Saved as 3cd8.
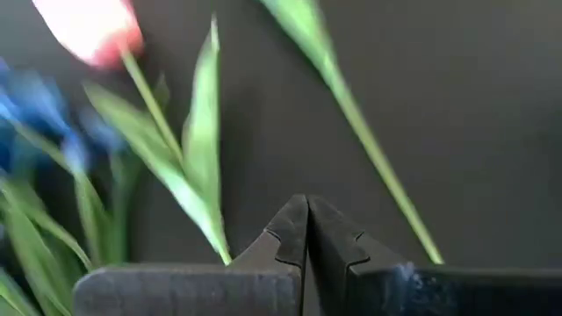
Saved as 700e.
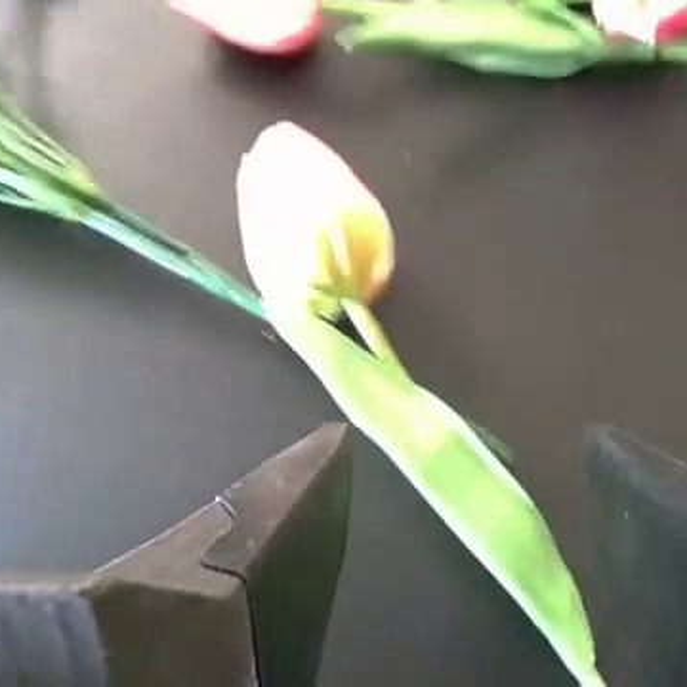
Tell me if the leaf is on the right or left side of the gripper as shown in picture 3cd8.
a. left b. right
a. left
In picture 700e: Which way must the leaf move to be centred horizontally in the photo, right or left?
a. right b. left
b. left
